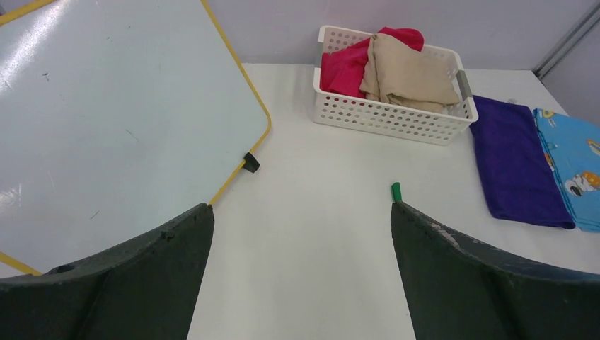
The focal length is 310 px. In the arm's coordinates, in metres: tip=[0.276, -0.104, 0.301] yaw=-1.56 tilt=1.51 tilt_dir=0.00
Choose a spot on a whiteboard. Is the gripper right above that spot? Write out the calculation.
Whiteboard: at (134, 120)
Going straight down, the gripper lands at: (270, 320)
Gap right in the image ≈ -0.169 m
Gap up in the image ≈ 0.173 m
Image right, in the arm's axes = (cos(yaw), sin(yaw)) = (cos(-1.56), sin(-1.56)) = (0.011, -1.000)
Image up, in the arm's axes = (-sin(yaw), cos(yaw)) = (1.000, 0.011)
Move = gap right × image right + gap up × image up = -0.169 × (0.011, -1.000) + 0.173 × (1.000, 0.011) = (0.171, 0.171) m
Goal = tip + move = (0.276, -0.104) + (0.171, 0.171) = (0.447, 0.067) m
Length of the move = √(0.171² + 0.171²) = 0.242 m
Lined up (within 0.02 m)? 0.242 ≥ 0.02, so no
